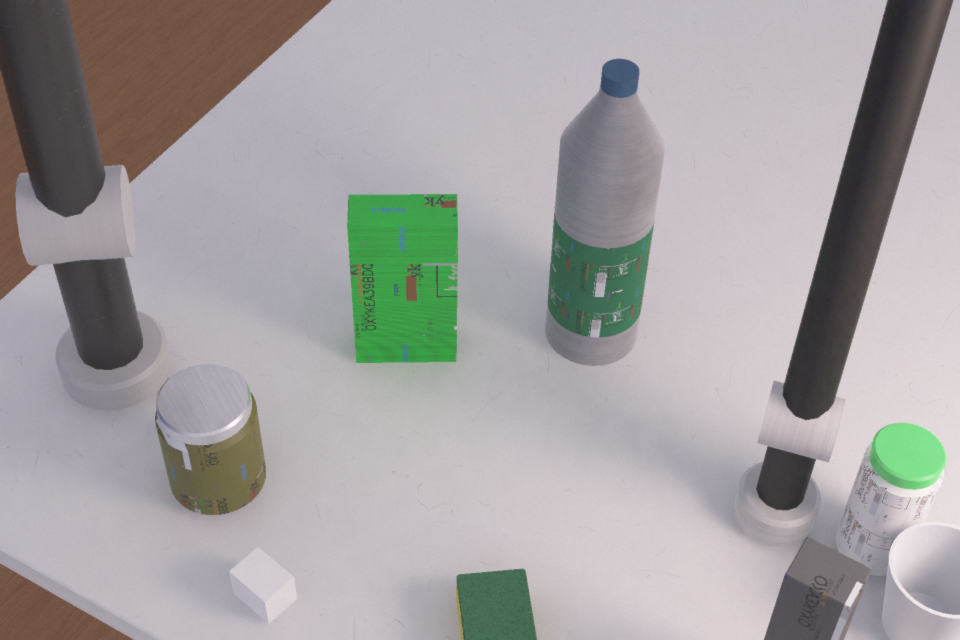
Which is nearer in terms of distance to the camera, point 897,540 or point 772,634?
point 772,634

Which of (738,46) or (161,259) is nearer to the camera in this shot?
(161,259)

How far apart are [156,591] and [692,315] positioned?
56.4cm

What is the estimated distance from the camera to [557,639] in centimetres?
115.9

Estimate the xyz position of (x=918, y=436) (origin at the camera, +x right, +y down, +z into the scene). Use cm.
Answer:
(34.2, 9.1, 113.1)

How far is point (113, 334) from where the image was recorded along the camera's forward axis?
1264 mm

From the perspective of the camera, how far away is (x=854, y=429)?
1.31 meters

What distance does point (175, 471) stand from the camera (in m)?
1.20

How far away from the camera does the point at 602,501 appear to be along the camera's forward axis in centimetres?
125.0

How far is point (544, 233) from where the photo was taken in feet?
4.83

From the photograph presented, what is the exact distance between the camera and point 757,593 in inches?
46.91

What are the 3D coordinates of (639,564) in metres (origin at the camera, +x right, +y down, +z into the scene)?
(0.133, 0.204, 1.208)

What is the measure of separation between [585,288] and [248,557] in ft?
1.22

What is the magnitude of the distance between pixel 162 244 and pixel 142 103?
1624 millimetres

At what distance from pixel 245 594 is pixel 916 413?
0.62m

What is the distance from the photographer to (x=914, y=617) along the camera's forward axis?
1108 mm

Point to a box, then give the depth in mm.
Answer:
(404, 276), 1266 mm

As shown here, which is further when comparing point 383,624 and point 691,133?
point 691,133
